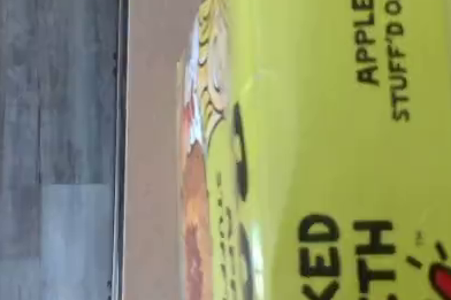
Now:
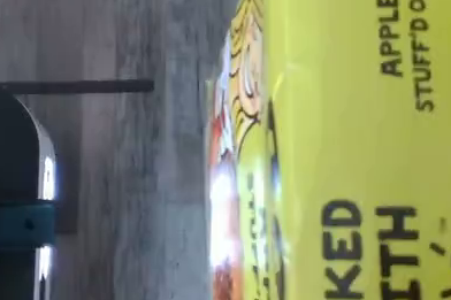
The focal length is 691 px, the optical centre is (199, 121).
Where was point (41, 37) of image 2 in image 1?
out of view
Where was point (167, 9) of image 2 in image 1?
[8, 52]
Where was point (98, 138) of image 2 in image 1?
out of view
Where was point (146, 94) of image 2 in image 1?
out of view
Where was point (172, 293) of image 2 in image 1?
out of view
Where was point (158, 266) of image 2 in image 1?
out of view
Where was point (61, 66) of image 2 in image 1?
out of view
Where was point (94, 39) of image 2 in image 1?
out of view
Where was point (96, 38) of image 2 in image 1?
out of view
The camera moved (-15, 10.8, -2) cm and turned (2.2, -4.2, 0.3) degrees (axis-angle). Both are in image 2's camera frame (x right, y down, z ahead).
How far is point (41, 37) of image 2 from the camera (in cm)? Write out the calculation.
Match in image 1: out of view, so can't triangulate
Depth ≈ 101.0 cm
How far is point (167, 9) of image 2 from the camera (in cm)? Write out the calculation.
Match in image 1: (8, 52)
Lens distortion: small
With the camera's turn undone = (8, 52) rotated by (-2.2, 4.2, -0.3) degrees = (62, 81)
Disparity in x = 62 - 167 = -105 px
Pixels from centre = 62 - 199 = -137 px
Depth = (focal length × move right - pixels from centre × move ahead) / disparity = (691 × (-15) - (-137) × (-2)) / (-105) = (-10365 - 274) / (-105) = -10639 / (-105) = 101.3 cm
